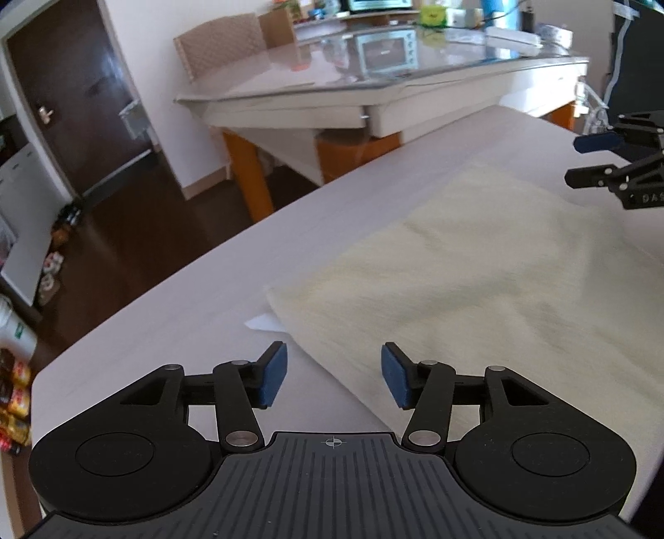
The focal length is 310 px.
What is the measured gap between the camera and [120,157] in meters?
2.400

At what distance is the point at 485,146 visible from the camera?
336mm

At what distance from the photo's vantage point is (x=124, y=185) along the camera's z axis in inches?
88.22

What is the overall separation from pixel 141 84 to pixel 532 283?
1767 mm

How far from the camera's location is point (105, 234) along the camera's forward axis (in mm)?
1735

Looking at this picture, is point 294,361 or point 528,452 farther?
point 294,361

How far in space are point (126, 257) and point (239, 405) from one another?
181.0 centimetres

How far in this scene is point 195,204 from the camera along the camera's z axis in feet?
5.480

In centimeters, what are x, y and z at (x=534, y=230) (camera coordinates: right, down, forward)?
(17.6, -3.8, 22.9)

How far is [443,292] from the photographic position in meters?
0.209

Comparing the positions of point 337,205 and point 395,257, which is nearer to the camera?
point 395,257

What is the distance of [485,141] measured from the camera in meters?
0.345

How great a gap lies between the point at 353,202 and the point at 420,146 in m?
0.138

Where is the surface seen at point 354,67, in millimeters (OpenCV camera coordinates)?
(30, -280, 353)

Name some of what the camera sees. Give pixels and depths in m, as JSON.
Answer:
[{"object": "white table", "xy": [174, 299], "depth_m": 0.255}, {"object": "cream towel", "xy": [477, 265], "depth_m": 0.218}]

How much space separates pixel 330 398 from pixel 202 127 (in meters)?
1.774

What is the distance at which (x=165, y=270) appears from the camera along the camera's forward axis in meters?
1.322

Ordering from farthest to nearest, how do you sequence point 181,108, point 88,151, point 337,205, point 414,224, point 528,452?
point 88,151, point 181,108, point 337,205, point 414,224, point 528,452
